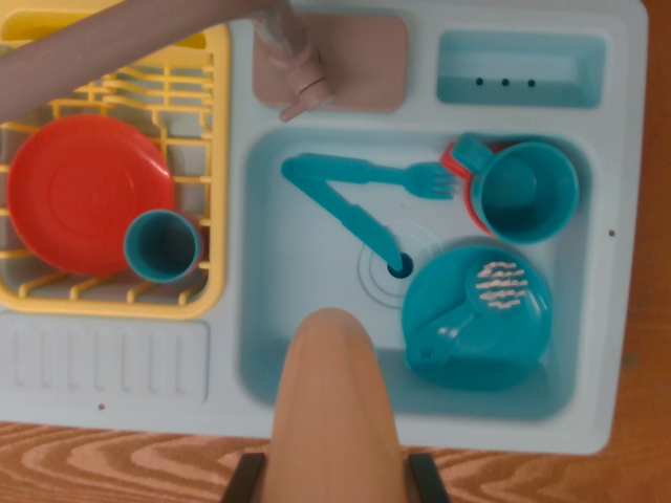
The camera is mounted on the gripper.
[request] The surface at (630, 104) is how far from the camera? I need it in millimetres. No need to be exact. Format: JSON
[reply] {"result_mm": 364}
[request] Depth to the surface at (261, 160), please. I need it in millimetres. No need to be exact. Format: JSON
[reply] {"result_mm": 403}
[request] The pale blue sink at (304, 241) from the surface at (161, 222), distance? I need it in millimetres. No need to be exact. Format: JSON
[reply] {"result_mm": 97}
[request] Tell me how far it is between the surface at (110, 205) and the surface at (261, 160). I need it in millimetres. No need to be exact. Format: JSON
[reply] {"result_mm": 103}
